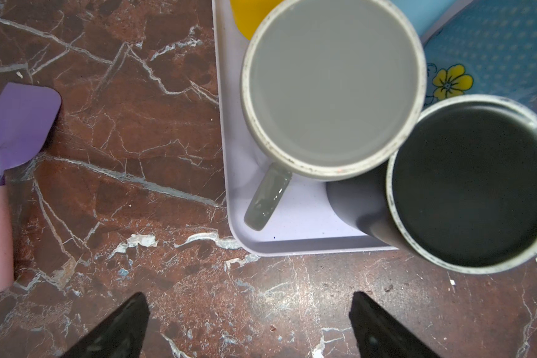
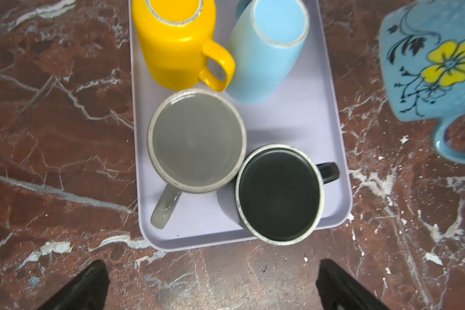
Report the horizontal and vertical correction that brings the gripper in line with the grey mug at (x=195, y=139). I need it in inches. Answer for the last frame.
0.4 in to the left and 0.8 in up, then it's aligned.

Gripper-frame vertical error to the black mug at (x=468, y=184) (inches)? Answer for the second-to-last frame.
Should be 1.7 in up.

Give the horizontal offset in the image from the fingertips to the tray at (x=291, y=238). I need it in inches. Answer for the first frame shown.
It's 1.7 in to the right.

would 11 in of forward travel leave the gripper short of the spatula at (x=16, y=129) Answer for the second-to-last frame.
no

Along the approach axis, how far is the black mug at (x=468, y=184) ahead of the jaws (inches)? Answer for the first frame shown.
Close to 1.1 in.

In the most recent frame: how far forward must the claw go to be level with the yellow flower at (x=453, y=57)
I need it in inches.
3.0 in ahead.

